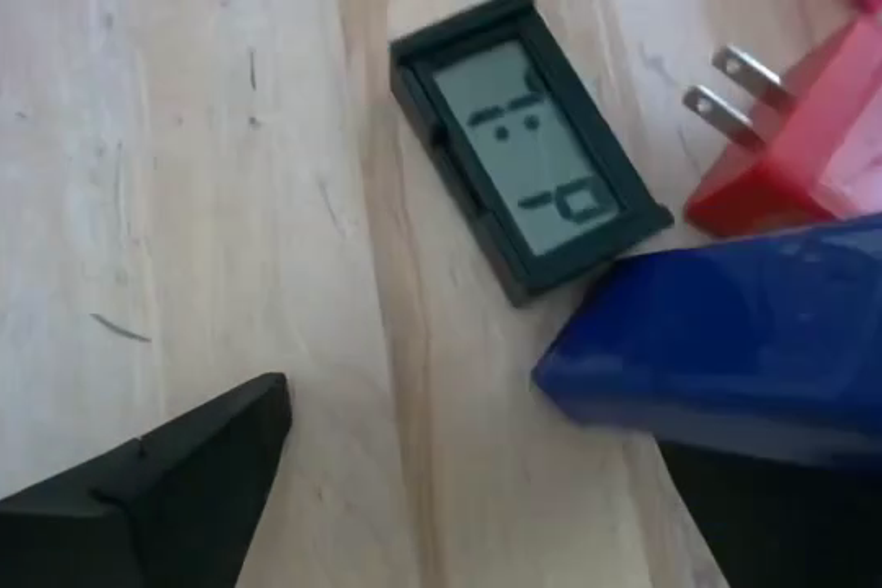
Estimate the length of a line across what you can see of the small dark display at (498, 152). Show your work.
Real span ≈ 3.7 cm
Edges: (445, 182), (591, 100)
Apparent span = √((591 - 445)² + (182 - 100)²) = 167 px
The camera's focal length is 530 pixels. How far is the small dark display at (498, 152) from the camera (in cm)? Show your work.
Distance from the camera = focal length · real span / apparent span = 530 · 3.7 / 167 = 11.7 cm
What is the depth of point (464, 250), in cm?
12.3
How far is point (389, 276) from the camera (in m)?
0.121
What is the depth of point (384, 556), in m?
0.110
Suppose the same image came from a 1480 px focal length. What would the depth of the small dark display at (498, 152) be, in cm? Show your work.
Distance from the camera = focal length · real span / apparent span = 1480 · 3.7 / 167 = 32.8 cm
